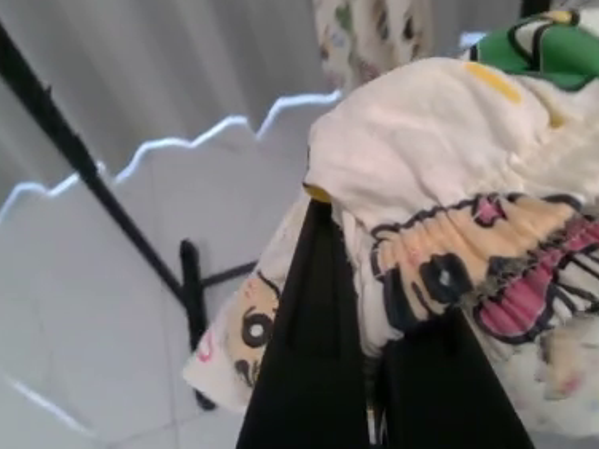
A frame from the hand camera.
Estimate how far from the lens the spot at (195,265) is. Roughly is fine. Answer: around 4 feet
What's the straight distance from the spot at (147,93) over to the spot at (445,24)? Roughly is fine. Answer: around 3 feet
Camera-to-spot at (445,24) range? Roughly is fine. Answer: around 5 feet
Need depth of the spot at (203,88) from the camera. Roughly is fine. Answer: around 5 feet
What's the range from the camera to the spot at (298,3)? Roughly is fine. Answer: around 4 feet
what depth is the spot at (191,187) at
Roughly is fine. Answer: around 5 feet
